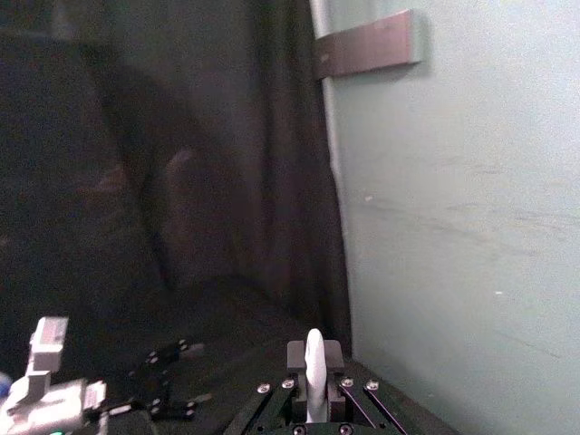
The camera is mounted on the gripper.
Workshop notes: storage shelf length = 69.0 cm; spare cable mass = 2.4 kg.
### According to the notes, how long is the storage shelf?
The storage shelf is 69.0 cm long.

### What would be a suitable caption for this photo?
A black robotic gripper with a white tip faces a dark curtain and a pale wall.

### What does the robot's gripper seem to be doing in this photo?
It seems to be holding a slim white object upright between its fingers.

### I want to know how far point (420, 312) is from the camera.
roughly 86.7 cm

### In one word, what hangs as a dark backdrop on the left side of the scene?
Curtain

### Depth estimate for the spot near (314, 373), please.
roughly 13.8 cm

### Estimate how far from the lens point (522, 217) is.
roughly 60.8 cm

